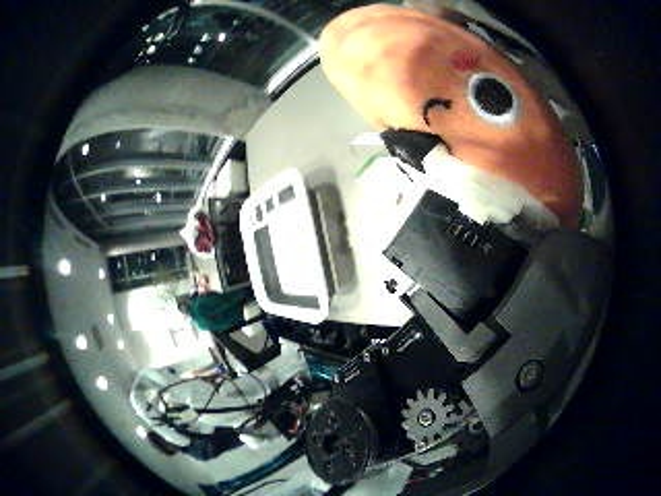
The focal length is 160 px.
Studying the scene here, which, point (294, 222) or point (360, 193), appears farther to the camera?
point (294, 222)

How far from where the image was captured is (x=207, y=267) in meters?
1.555

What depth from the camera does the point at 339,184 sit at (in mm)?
407

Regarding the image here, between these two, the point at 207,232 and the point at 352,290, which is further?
the point at 207,232

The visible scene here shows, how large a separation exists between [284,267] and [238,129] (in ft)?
5.082

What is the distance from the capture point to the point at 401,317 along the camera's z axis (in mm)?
344

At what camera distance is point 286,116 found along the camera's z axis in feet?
1.636

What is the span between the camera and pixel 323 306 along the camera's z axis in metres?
0.330

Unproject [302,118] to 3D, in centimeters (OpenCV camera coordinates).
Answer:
(-8.7, -44.6, 45.3)

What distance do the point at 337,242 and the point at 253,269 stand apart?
31.8 cm

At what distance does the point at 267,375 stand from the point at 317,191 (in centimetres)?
63.4

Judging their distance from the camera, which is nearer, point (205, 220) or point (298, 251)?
point (298, 251)

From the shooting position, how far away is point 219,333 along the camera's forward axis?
1.027 metres

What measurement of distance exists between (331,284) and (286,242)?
222mm

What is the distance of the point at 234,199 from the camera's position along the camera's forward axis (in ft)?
4.899

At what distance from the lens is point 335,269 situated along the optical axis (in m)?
0.439

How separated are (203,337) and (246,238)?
20.655 ft

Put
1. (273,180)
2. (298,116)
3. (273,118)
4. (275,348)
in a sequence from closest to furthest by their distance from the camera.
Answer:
(273,180)
(298,116)
(273,118)
(275,348)

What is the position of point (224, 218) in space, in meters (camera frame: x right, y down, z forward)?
(-1.938, -0.498, 2.573)

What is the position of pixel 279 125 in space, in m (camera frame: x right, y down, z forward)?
(-0.195, -0.491, 0.524)

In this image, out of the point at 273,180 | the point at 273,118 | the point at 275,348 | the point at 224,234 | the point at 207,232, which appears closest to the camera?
the point at 273,180

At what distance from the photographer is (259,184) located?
0.642 m

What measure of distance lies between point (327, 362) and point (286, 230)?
466 millimetres
